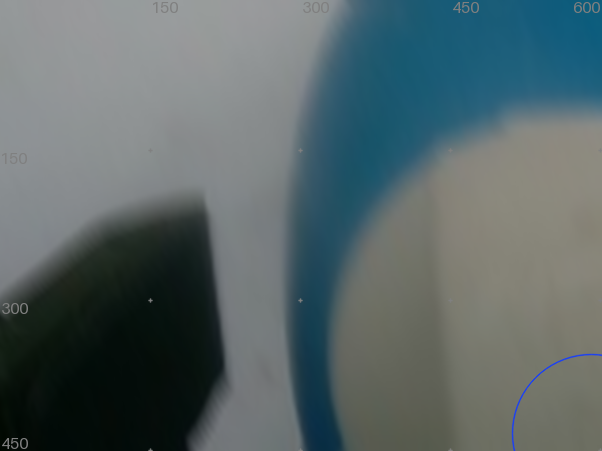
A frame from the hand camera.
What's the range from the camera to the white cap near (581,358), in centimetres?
4
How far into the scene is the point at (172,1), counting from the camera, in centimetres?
26
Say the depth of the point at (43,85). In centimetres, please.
27
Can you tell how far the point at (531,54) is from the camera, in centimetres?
7
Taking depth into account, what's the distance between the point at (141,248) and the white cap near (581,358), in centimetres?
5
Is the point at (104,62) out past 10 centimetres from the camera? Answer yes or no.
yes
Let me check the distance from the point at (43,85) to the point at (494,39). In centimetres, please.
22
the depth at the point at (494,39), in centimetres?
7
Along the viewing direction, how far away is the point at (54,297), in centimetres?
8
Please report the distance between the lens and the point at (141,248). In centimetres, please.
9
